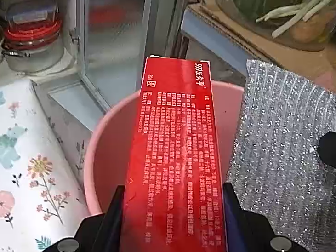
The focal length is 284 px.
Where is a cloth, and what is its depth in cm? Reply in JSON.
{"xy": [288, 159], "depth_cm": 16.9}
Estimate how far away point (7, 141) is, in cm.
20.7
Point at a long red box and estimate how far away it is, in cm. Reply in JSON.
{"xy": [175, 168], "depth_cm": 12.1}
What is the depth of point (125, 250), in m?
0.09
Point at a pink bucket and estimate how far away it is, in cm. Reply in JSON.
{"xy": [104, 141], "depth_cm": 22.7}
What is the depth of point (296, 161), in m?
0.17
